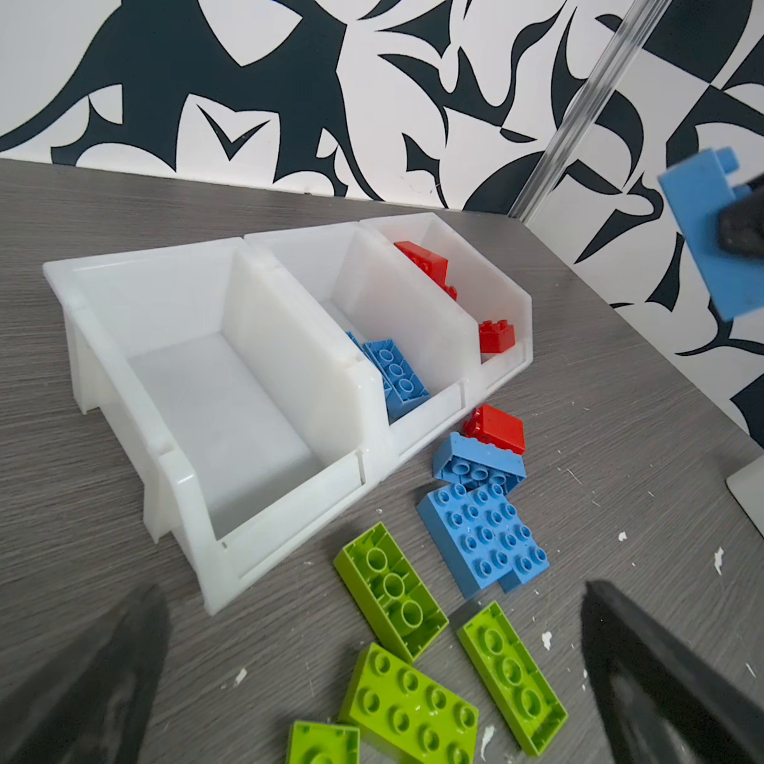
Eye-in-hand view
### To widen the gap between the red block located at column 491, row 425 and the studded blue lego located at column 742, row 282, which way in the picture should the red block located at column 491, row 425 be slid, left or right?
left

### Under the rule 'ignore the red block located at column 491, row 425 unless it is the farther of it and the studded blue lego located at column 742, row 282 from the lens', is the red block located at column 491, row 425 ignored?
no

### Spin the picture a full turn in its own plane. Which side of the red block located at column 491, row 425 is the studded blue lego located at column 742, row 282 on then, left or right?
right

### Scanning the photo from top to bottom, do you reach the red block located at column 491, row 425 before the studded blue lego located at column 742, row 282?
no

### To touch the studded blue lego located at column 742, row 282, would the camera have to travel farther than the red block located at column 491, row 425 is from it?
no

